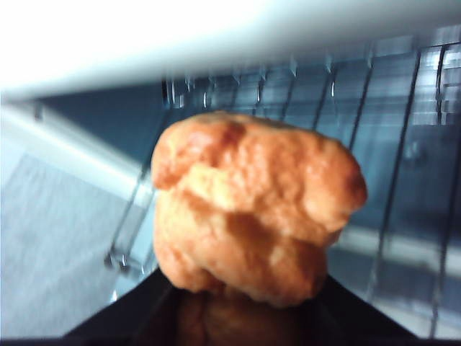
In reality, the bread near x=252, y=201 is 4.6cm wide.
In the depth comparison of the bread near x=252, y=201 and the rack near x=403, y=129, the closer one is the bread.
